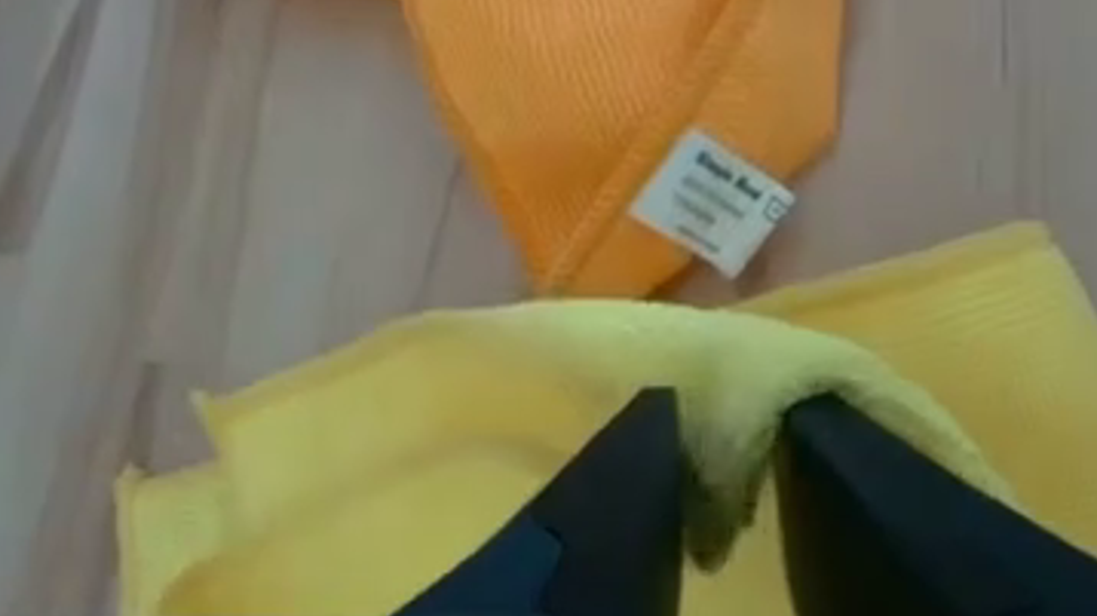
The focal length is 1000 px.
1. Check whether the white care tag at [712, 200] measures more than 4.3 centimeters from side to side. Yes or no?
No
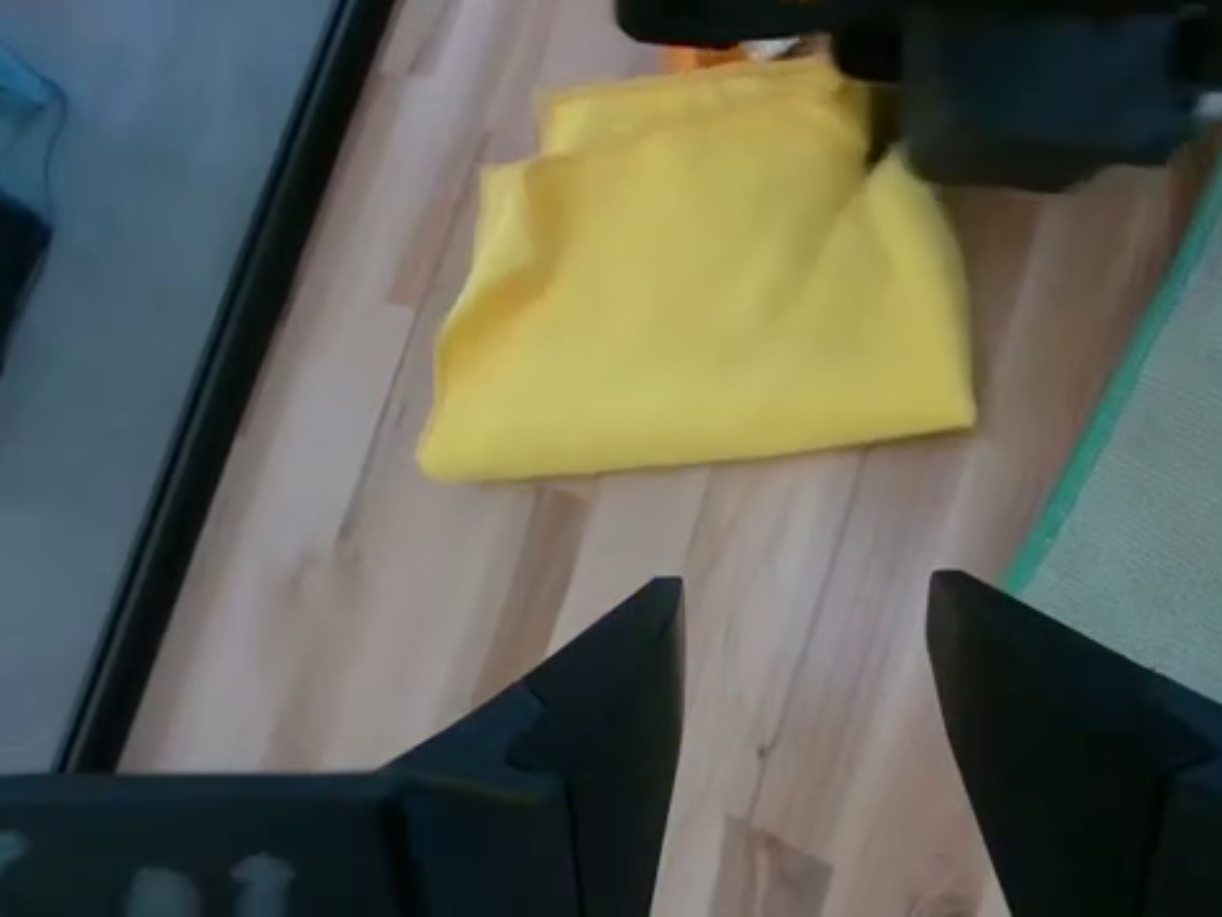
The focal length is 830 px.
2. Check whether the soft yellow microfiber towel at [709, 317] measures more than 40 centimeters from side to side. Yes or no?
No
